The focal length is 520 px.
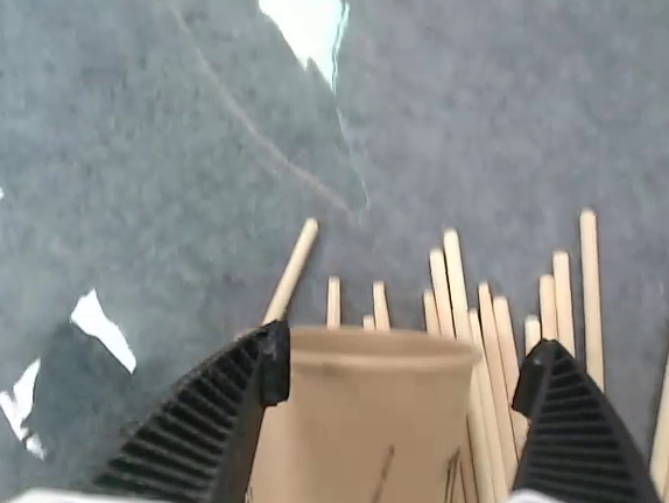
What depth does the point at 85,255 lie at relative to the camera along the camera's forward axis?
215 millimetres

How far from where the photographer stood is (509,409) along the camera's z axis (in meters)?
0.196

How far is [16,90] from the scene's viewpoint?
229mm

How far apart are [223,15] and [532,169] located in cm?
14.7

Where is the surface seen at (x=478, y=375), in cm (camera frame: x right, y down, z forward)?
(5.4, 4.6, 19.8)

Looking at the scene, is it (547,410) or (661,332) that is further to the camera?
(661,332)

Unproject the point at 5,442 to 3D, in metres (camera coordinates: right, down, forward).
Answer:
(-0.127, 0.074, 0.201)

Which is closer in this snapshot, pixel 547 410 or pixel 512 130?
pixel 547 410

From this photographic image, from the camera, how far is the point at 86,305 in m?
0.211

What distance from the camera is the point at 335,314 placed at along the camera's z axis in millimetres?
202

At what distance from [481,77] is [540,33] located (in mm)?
32

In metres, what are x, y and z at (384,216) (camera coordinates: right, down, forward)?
(0.020, -0.014, 0.211)

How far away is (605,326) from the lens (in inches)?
7.84

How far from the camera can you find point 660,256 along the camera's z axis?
0.668 feet

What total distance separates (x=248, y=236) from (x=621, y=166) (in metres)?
0.152

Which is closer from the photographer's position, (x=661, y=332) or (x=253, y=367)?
(x=253, y=367)

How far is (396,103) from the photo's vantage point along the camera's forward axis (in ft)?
0.719

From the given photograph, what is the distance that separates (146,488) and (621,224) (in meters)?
0.194

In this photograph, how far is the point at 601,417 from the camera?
3.79 inches

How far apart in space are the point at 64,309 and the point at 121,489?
151mm

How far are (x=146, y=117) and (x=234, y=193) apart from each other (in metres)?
0.052
